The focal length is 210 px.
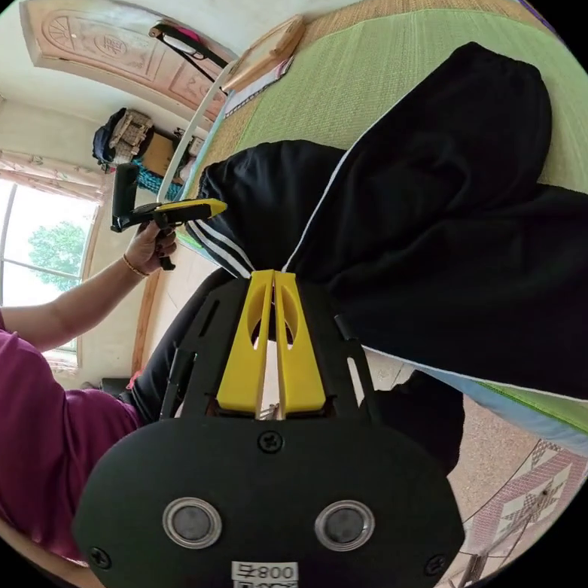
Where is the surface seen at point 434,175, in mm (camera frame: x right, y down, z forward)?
(169, -134, 196)

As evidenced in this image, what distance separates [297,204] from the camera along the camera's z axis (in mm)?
341

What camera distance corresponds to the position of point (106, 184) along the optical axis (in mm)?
2041

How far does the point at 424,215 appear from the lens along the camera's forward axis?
8.04 inches

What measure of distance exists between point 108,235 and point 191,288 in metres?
1.932

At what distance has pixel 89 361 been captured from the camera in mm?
2640

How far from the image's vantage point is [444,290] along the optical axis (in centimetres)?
19.5

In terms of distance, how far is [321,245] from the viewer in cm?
29.3

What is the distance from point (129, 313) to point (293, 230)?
3904 mm

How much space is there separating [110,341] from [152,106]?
3744 millimetres

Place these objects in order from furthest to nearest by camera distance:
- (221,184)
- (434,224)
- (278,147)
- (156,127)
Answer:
(156,127) → (221,184) → (278,147) → (434,224)

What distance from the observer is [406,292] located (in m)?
0.221

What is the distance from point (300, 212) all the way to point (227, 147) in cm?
61.3

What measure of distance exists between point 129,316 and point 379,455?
413.5 cm

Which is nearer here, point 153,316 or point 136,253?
point 136,253

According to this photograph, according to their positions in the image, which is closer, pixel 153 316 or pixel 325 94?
pixel 325 94

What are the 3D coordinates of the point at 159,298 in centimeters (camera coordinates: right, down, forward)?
(-213.0, 9.9, 292.8)

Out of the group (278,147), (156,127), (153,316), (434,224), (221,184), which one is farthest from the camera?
(153,316)

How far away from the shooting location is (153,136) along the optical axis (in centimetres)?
172.2

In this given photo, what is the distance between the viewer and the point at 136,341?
123.33 inches

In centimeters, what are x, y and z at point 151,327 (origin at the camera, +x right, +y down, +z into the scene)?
(-236.6, 59.4, 302.2)

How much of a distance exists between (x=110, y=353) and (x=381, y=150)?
4.586 meters

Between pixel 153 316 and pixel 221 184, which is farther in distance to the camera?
pixel 153 316
